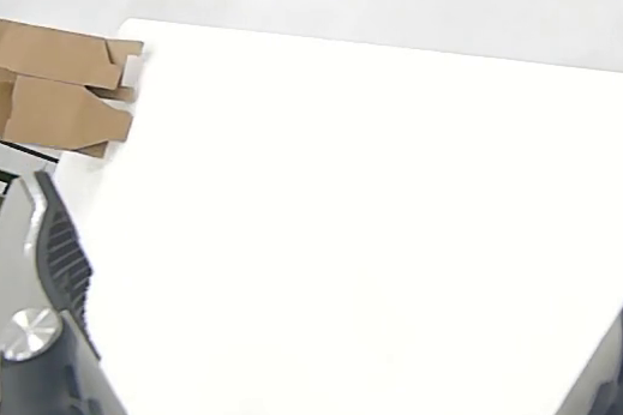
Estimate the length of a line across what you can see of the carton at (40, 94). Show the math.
Real size ≈ 13.9 cm
Edge pixels: (32, 144), (51, 29)
Apparent size = √((51 - 32)² + (144 - 29)²) = 117 px
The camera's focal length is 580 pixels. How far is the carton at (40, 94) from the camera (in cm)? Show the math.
Distance = focal length × real size / apparent size = 580 × 13.9 / 117 = 68.9 cm
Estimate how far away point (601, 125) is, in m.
0.308
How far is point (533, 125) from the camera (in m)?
0.337
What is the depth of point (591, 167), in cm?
30.5
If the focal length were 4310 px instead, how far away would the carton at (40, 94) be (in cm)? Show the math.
Distance = focal length × real size / apparent size = 4310 × 13.9 / 117 = 512.0 cm
